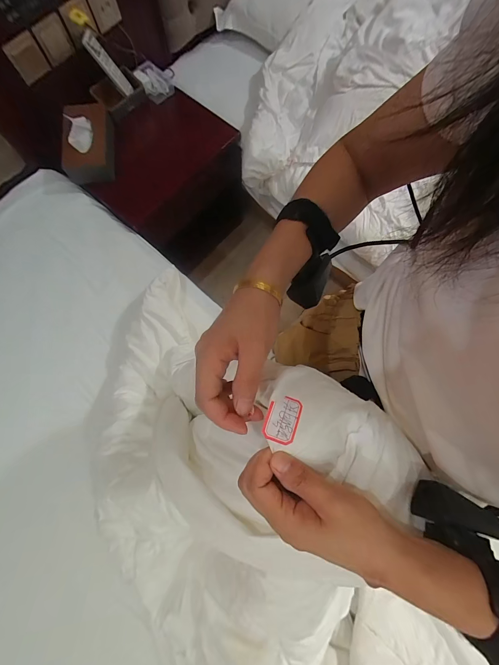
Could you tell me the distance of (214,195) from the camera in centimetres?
120.9

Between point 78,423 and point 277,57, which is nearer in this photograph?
point 78,423

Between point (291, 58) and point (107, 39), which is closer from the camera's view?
point (107, 39)

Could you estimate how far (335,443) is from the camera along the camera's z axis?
22.2cm

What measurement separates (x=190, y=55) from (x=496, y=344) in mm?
1508

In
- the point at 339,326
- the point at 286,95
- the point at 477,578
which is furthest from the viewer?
the point at 286,95

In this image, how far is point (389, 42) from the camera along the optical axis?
3.398 feet

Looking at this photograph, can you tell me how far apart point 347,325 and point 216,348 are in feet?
0.704

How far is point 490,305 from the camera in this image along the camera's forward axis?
0.153 meters

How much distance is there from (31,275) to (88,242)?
0.189 meters

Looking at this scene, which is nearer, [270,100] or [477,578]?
[477,578]

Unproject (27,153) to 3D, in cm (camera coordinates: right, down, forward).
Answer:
(-77.6, -62.6, 97.9)

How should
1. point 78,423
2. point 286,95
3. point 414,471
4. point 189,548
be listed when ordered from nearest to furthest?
point 414,471 < point 189,548 < point 78,423 < point 286,95

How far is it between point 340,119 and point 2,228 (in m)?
1.142

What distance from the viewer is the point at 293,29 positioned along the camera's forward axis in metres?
1.097

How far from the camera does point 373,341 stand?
293 millimetres

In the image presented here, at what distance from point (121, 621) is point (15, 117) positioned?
144.2cm

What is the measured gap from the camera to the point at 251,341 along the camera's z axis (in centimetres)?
20.7

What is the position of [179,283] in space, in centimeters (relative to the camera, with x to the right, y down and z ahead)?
(-20.0, -14.0, 79.7)

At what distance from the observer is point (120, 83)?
2.938 ft

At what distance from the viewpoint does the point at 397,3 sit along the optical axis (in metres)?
1.048

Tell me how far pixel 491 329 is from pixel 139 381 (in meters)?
0.689

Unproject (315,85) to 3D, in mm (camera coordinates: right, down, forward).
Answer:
(247, -926, 1047)
